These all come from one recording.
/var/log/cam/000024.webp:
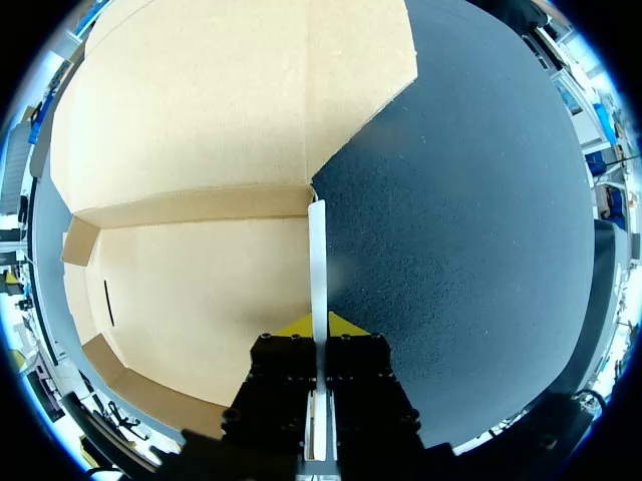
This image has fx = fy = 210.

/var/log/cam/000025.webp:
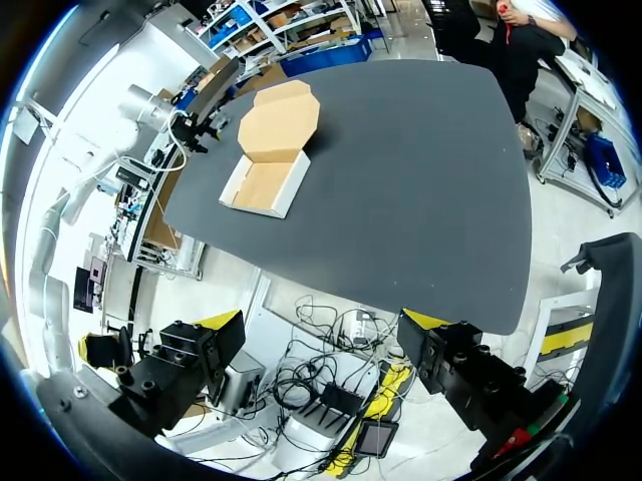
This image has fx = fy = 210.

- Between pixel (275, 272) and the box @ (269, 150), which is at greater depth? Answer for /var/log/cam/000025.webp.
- the box @ (269, 150)
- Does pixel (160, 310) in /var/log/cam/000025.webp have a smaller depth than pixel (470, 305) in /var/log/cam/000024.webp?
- no
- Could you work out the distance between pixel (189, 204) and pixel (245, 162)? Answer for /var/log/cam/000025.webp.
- ~30.2 cm
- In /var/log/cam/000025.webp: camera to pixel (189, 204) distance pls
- ~63.7 cm
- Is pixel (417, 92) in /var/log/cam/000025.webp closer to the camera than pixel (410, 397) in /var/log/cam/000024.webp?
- no
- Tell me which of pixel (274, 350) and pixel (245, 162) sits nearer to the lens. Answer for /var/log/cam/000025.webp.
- pixel (245, 162)
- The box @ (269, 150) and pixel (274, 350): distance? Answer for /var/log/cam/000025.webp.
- ~102.9 cm
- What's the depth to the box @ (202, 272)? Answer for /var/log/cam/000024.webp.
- ~10.3 cm
